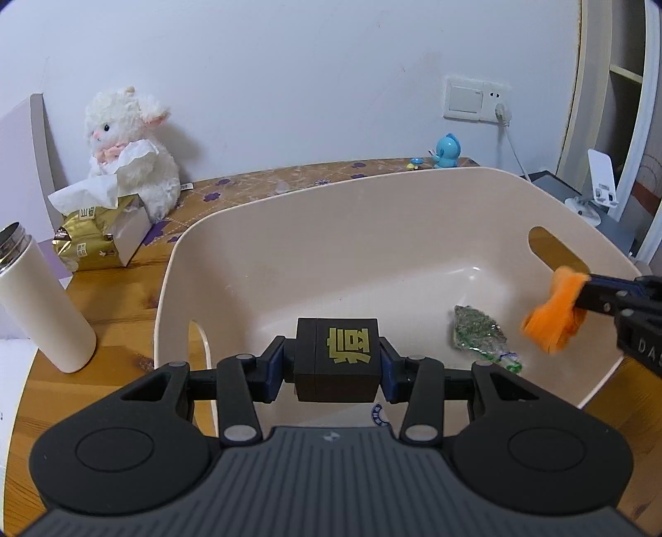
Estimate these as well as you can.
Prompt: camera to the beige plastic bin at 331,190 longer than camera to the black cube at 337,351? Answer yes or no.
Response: Yes

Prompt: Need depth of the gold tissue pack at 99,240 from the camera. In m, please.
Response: 0.319

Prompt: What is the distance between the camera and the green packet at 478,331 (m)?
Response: 0.227

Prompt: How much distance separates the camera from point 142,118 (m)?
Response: 0.355

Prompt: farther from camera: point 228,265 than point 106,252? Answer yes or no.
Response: No

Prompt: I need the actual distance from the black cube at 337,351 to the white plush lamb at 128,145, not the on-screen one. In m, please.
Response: 0.432

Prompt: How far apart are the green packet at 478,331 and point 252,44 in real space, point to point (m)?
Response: 0.505

